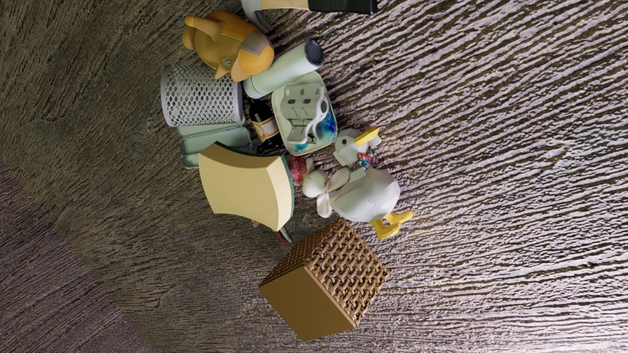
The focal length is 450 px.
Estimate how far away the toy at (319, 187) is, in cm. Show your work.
Edge pixels: (289, 159), (342, 186)
Physical size across the view: about 16.1 cm
Size in the image = sqrt((342 - 289)^2 + (186 - 159)^2) = 59 px
Distance from the camera = focal length * physical size / size in the image = 450 * 16.1 / 59 = 122.8 cm
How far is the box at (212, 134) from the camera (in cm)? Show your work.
Edge pixels: (181, 156), (256, 144)
Physical size across the view: about 21.4 cm
Size in the image = sqrt((256 - 181)^2 + (156 - 144)^2) = 76 px
Distance from the camera = focal length * physical size / size in the image = 450 * 21.4 / 76 = 126.7 cm
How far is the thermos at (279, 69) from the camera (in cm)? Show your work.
Edge pixels: (244, 89), (322, 49)
Physical size across the view: about 21.1 cm
Size in the image = sqrt((322 - 244)^2 + (89 - 49)^2) = 88 px
Distance from the camera = focal length * physical size / size in the image = 450 * 21.1 / 88 = 107.9 cm
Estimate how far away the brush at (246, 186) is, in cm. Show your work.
Edge pixels: (202, 186), (293, 186)
Physical size across the view: about 24.0 cm
Size in the image = 293 - 202 = 91 px
Distance from the camera = focal length * physical size / size in the image = 450 * 24.0 / 91 = 118.7 cm
